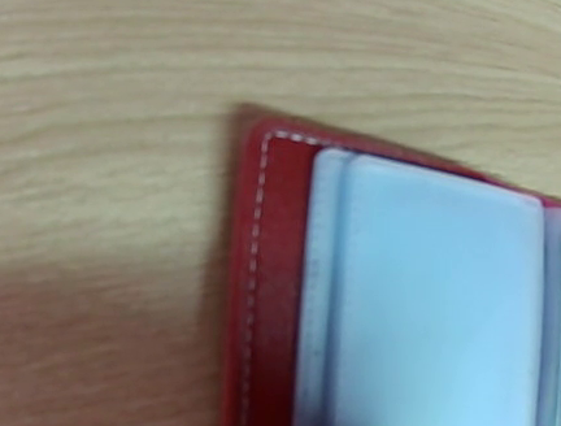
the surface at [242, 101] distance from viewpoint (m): 0.10
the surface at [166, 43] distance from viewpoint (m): 0.10
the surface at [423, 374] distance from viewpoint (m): 0.10
